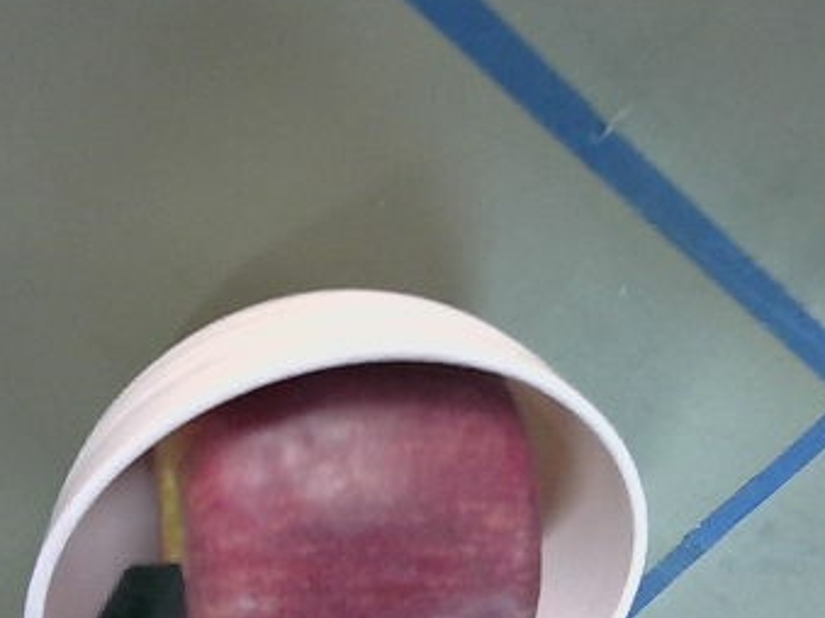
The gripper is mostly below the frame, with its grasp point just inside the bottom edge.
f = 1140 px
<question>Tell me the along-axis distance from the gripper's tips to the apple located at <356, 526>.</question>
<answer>Estimated 30 mm.</answer>
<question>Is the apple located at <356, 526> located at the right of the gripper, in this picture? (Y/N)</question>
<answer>N</answer>
